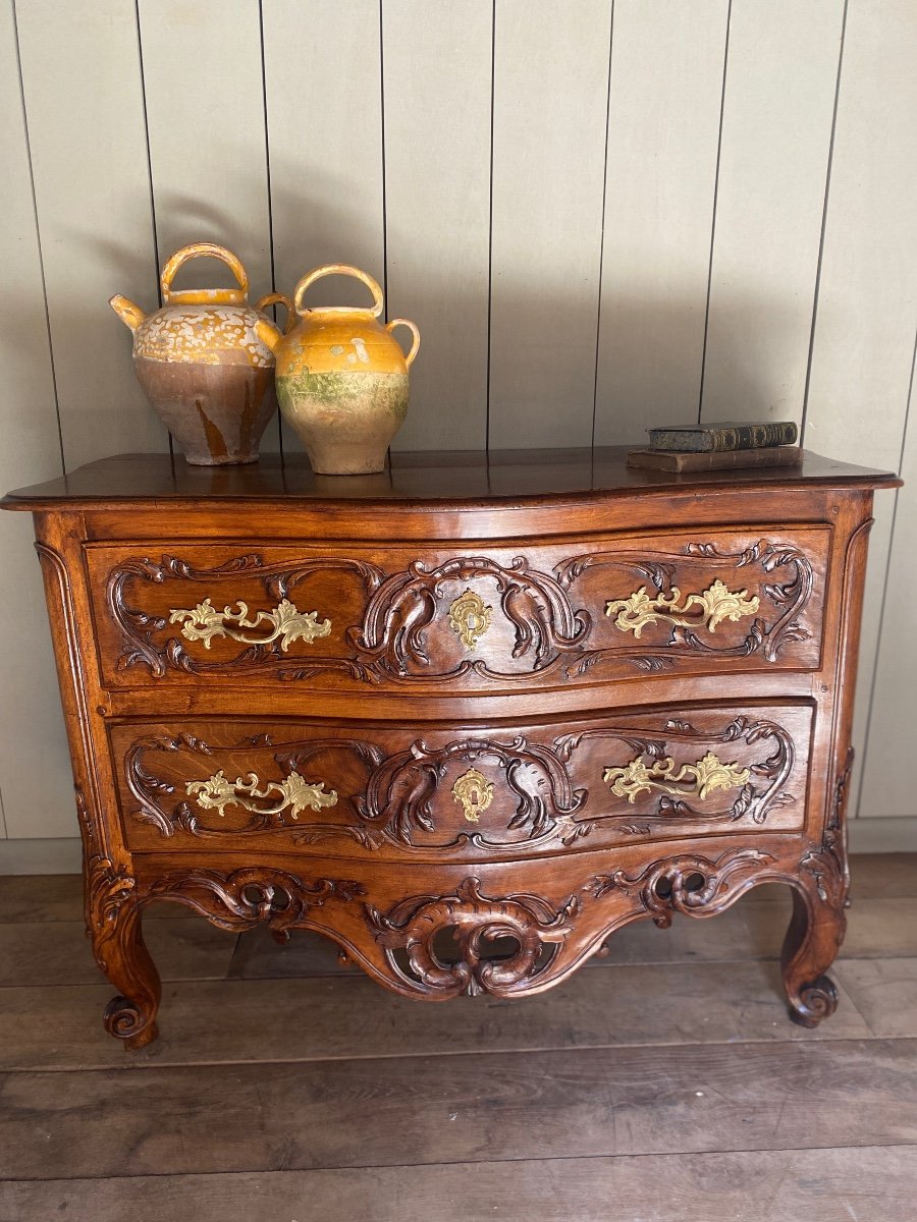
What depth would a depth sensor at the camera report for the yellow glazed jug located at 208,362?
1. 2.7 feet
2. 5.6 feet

2

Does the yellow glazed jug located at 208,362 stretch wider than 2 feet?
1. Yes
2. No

2

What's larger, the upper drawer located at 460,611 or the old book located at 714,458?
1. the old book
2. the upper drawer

2

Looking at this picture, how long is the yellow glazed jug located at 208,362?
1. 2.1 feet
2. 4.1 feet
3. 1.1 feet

3

